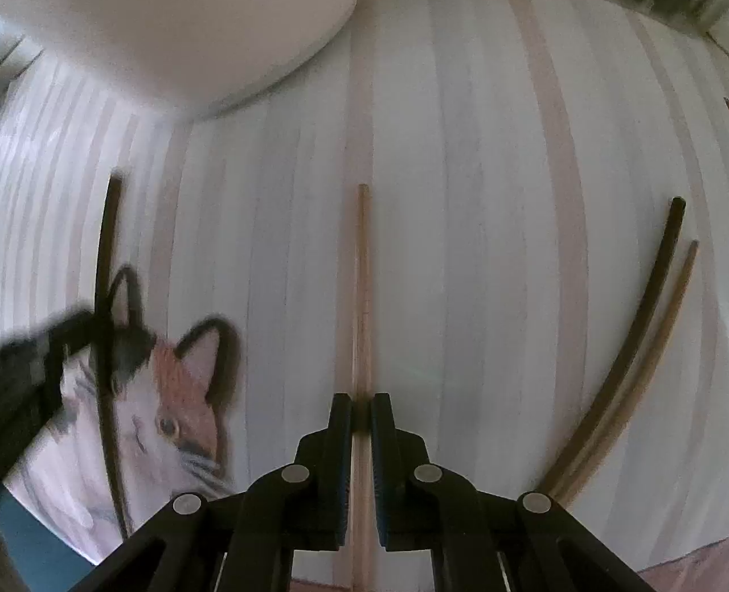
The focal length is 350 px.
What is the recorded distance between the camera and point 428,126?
128 mm

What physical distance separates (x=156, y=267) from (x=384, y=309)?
110 mm

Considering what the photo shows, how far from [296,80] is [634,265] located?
169mm

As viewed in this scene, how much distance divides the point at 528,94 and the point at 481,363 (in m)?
0.116

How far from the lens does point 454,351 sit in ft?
0.404

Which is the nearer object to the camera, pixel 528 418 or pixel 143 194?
pixel 528 418

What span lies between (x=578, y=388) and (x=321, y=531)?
109 mm

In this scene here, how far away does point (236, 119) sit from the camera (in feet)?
0.474

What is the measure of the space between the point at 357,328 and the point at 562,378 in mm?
81

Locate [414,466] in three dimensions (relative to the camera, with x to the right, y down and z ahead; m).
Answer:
(0.013, 0.044, 0.083)

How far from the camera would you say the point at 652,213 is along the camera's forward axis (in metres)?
0.111

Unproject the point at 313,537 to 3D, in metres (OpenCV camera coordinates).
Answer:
(-0.010, 0.048, 0.057)

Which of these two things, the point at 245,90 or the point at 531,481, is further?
the point at 245,90

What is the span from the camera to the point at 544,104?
0.121 metres

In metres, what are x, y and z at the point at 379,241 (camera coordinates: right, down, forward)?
(0.006, -0.020, 0.130)

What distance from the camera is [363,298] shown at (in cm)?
13.0

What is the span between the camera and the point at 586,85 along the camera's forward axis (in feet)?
0.387

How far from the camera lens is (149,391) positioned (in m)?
0.143

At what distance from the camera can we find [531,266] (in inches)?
4.71

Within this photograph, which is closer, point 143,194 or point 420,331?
point 420,331

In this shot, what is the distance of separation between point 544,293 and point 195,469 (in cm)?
17.0
